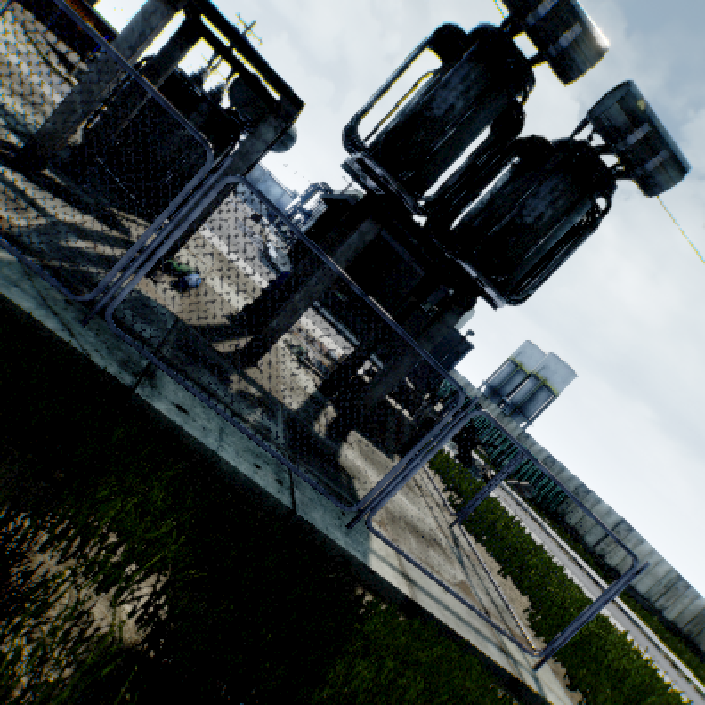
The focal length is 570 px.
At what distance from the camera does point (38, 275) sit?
19.5 ft

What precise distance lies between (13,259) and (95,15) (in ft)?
187

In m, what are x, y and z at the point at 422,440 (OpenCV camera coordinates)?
(0.84, 1.05, 6.69)

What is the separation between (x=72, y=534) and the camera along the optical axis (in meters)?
3.23

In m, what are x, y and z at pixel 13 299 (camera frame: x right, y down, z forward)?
(-2.96, -0.45, 5.09)

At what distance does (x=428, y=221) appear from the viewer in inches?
458

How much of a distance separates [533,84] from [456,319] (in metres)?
4.06

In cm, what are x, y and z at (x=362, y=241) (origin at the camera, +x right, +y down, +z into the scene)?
(18, -186, 963)

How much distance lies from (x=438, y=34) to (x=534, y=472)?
3540cm

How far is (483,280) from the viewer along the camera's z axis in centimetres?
996

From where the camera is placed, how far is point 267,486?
6.01m

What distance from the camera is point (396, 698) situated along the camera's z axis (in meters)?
4.54

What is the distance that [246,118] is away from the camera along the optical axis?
12.3 metres

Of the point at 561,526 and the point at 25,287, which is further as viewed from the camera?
the point at 561,526

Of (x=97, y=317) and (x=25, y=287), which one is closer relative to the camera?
(x=25, y=287)

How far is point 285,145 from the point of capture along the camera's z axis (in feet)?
43.7

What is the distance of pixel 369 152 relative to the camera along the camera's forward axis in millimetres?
9885

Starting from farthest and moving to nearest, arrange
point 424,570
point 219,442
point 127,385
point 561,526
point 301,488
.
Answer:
point 561,526 → point 424,570 → point 301,488 → point 219,442 → point 127,385

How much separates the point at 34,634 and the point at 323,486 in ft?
15.5

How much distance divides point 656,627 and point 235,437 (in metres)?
34.7

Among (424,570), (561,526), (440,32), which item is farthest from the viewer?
(561,526)

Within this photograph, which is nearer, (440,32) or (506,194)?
(440,32)

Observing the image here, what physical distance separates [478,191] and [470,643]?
7.43 meters
